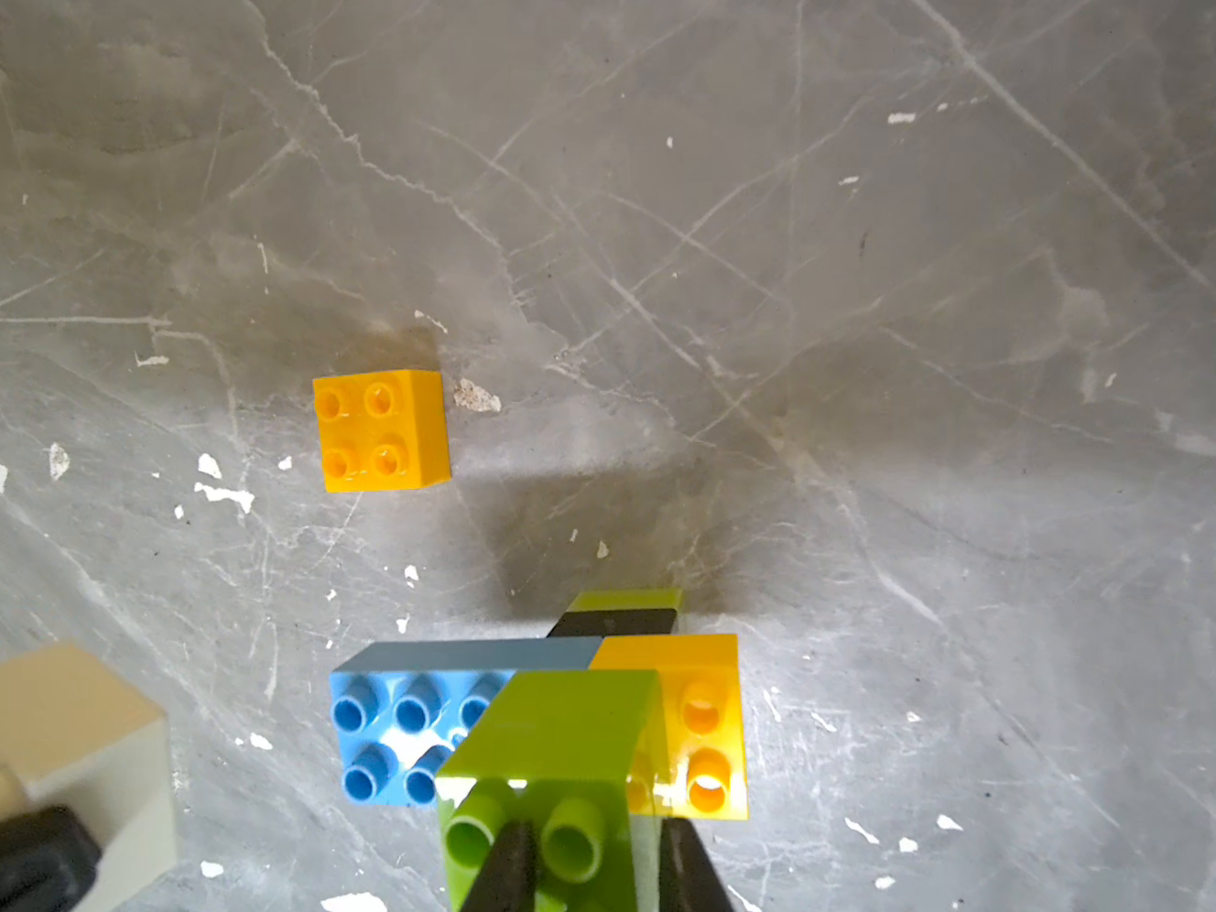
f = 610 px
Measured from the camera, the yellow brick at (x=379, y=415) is 17.2 cm away.
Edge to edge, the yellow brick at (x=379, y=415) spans 3.6 cm.
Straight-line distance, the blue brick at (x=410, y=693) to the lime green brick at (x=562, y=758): 6.0 cm.
